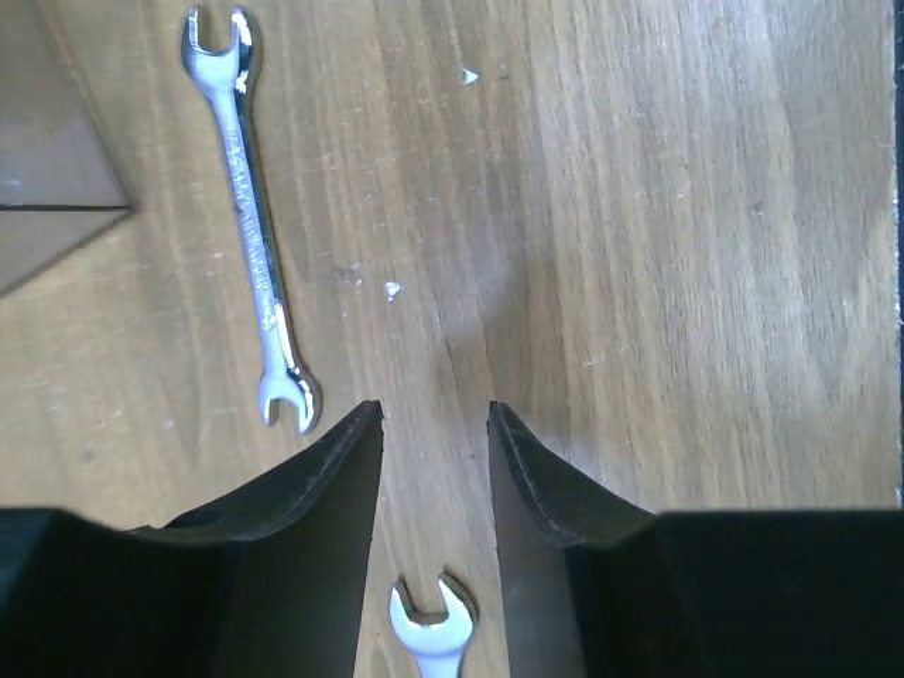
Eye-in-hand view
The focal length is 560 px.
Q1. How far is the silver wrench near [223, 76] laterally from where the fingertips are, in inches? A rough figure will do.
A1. left by 3 in

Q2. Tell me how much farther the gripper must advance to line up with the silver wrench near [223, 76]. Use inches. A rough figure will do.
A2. about 4 in

